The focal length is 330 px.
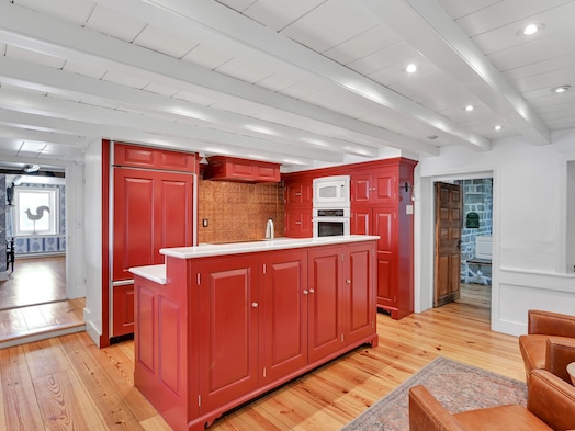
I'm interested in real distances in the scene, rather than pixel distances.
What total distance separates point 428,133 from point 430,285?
2.43 m

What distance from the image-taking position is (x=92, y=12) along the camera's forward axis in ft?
5.12

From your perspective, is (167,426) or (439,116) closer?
(167,426)

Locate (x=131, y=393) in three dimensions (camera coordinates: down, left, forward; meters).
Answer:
(1.41, 1.23, 2.75)

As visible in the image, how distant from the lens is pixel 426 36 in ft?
4.64

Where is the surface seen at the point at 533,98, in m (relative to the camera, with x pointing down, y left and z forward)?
(-0.94, -1.97, 2.53)

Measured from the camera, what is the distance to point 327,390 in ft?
8.86

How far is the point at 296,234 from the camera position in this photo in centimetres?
598

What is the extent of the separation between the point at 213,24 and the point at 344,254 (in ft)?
7.53

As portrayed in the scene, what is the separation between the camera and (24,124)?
3.07 meters

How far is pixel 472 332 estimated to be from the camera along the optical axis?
155 inches

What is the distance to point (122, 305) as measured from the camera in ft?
12.6

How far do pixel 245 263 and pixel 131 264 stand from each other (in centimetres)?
209

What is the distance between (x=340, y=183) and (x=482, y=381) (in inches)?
127

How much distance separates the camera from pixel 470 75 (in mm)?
1766

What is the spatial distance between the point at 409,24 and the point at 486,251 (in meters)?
6.42

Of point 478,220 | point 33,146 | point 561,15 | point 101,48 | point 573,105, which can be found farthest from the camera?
point 478,220

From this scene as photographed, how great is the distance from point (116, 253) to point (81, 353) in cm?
104

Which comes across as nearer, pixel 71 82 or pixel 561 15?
pixel 561 15

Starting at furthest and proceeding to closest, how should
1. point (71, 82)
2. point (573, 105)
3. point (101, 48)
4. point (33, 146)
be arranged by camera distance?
point (33, 146) → point (573, 105) → point (71, 82) → point (101, 48)

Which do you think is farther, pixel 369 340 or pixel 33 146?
pixel 33 146

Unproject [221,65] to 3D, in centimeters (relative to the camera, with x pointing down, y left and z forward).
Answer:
(-92, 40, 208)

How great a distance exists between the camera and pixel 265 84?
7.78 ft
